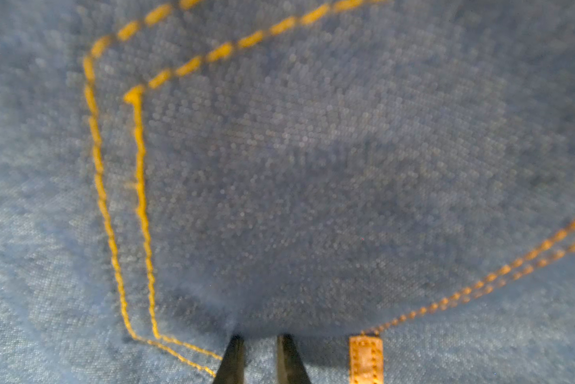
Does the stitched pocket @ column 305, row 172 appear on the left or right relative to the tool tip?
Right, that's it.
